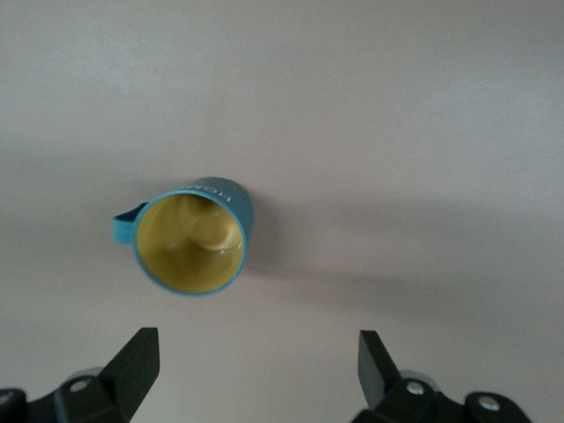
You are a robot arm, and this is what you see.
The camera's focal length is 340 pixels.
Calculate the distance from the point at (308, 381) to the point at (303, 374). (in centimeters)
About 1.0 cm apart.
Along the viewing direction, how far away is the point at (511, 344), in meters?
The point at (511, 344) sits about 0.360 m away.
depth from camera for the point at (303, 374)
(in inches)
The depth is 14.8 in.
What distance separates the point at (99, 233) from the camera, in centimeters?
34.6 cm from the camera.
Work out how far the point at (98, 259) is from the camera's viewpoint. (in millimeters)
Roughly 353 mm.
